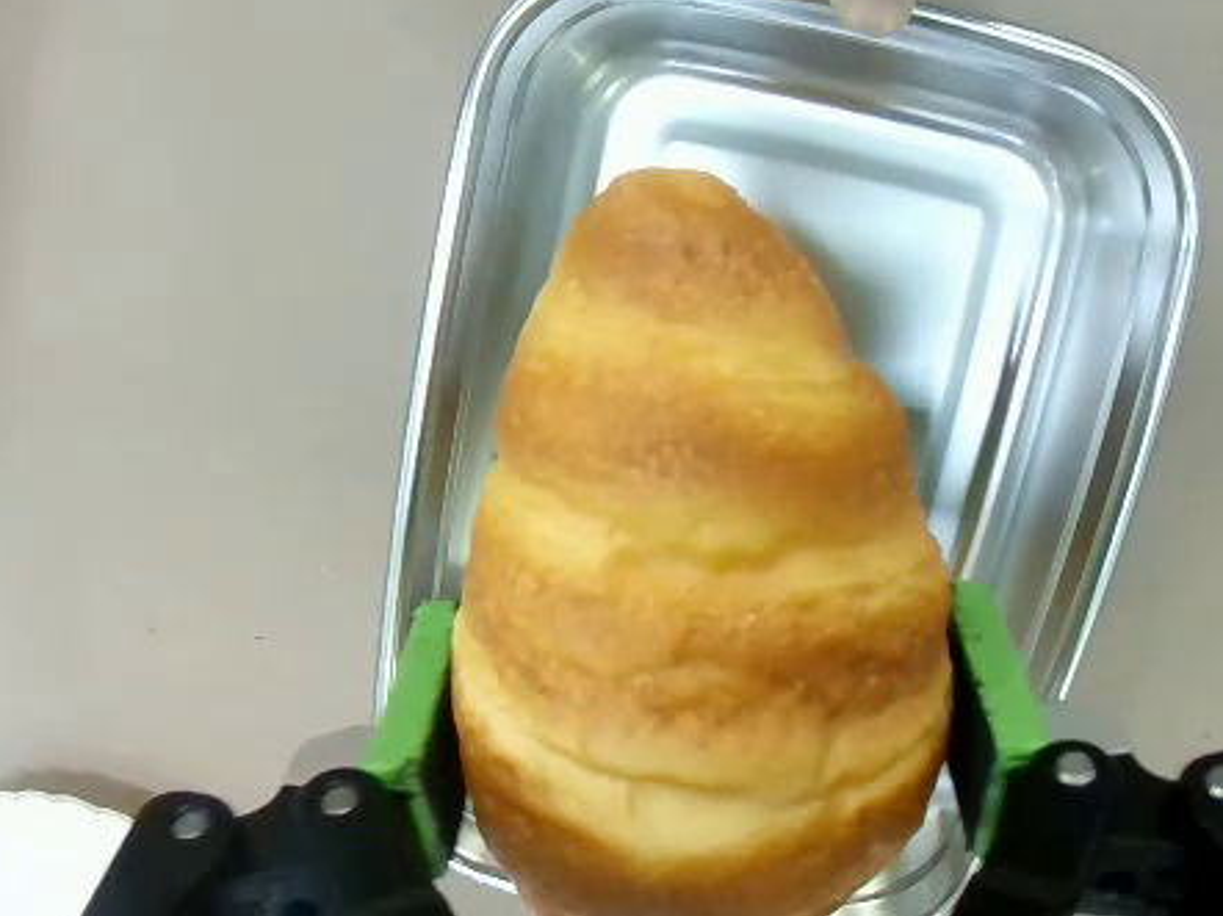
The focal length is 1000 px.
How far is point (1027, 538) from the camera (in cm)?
19.5
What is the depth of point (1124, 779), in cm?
9.6
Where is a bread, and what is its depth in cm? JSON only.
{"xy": [706, 574], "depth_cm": 10.0}
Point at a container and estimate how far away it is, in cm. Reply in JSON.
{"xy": [1094, 372], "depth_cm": 17.8}
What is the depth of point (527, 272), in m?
0.20
